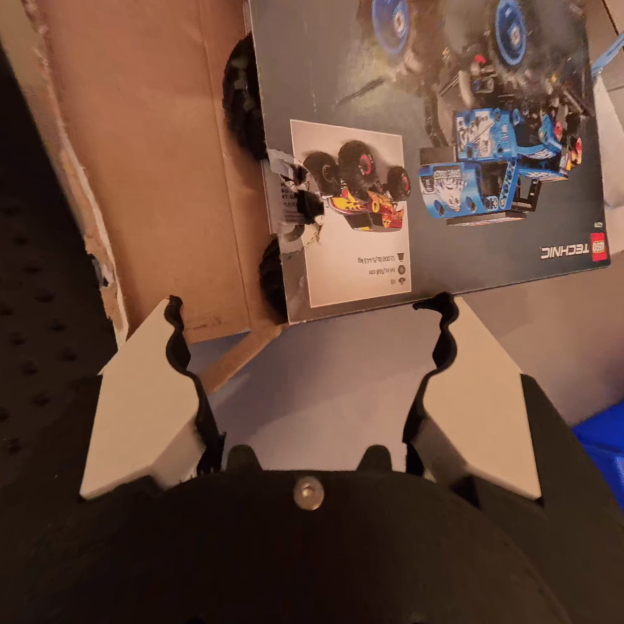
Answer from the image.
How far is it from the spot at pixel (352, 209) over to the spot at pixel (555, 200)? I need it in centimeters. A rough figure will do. 15 cm
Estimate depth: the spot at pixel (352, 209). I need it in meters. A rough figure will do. 0.11 m
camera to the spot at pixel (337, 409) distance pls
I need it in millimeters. 224 mm
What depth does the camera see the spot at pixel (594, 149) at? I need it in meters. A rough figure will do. 0.18 m
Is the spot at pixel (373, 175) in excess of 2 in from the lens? Yes
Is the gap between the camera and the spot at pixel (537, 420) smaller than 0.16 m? Yes
